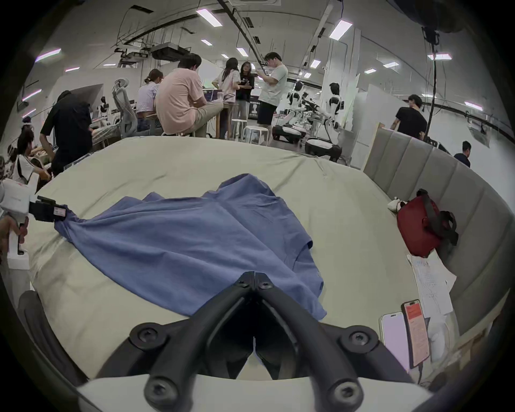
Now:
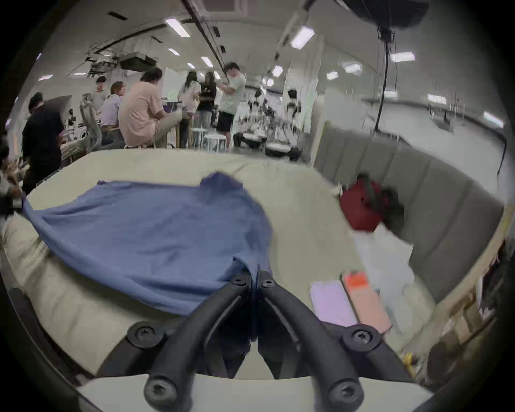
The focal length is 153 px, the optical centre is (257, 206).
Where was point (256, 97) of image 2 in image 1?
[296, 90]
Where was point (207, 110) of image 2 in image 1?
[246, 101]
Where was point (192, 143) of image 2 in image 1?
[231, 134]
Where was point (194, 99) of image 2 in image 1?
[232, 89]
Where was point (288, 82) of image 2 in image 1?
[327, 76]
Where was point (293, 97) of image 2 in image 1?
[335, 92]
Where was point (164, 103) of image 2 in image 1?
[204, 91]
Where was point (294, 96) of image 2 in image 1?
[336, 92]
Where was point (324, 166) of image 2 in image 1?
[375, 174]
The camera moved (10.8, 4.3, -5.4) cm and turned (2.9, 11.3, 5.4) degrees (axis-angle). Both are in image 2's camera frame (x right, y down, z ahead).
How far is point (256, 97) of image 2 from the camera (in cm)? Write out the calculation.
In image 1: (296, 90)
Lens distortion: too large to triangulate
Estimated depth ≈ 303.8 cm
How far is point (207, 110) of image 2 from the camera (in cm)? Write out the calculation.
In image 1: (246, 101)
Lens distortion: too large to triangulate
Estimated depth ≈ 257.2 cm
